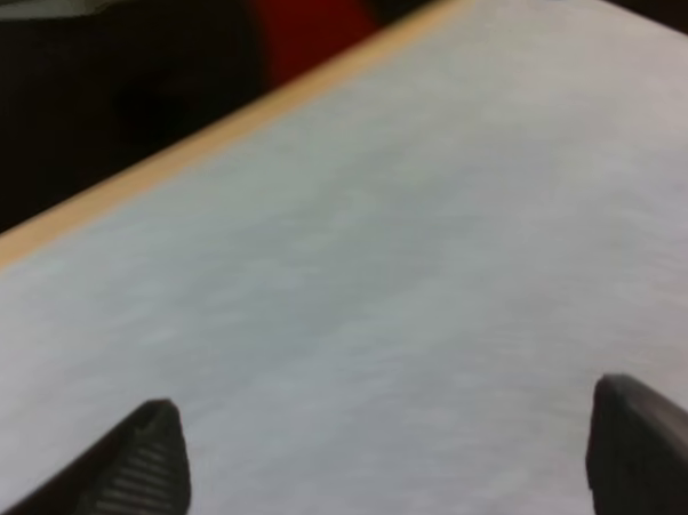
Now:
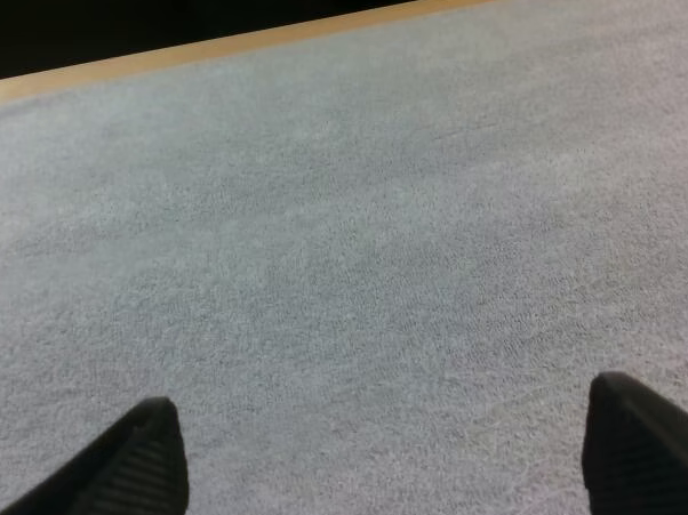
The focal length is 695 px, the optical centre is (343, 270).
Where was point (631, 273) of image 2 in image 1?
[499, 428]
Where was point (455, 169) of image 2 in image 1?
[308, 349]
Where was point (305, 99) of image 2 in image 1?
[129, 301]
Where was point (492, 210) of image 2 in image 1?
[356, 392]
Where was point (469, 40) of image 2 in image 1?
[273, 177]
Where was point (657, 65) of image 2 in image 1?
[455, 165]
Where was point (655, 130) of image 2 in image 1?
[473, 247]
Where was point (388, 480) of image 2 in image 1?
out of view
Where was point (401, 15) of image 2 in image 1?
[197, 159]
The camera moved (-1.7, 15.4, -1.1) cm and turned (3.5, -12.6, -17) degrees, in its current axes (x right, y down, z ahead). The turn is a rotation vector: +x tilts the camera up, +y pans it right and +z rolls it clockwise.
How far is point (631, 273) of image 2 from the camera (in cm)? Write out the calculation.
In image 1: (499, 428)
Lens distortion: small
Without the rotation = (499, 428) rotated by (-3.5, 12.6, 17) degrees = (606, 552)
Shift in y = 552 - 273 = 279 px
Pixels from centre = 552 - 270 = 282 px
Depth = (focal length × move down - pixels from centre × move ahead) / shift = (695 × 15.4 - 282 × (-1.1)) / 279 = (10703 - (-310.2)) / 279 = 11013.2 / 279 = 39.5 cm
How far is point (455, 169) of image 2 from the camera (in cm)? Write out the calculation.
In image 1: (308, 349)
Lens distortion: small
Without the rotation = (308, 349) rotated by (-3.5, 12.6, 17) degrees = (432, 402)
Shift in y = 402 - 169 = 233 px
Pixels from centre = 402 - 270 = 132 px
Depth = (focal length × move down - pixels from centre × move ahead) / shift = (695 × 15.4 - 132 × (-1.1)) / 233 = (10703 - (-145.2)) / 233 = 10848.2 / 233 = 46.6 cm
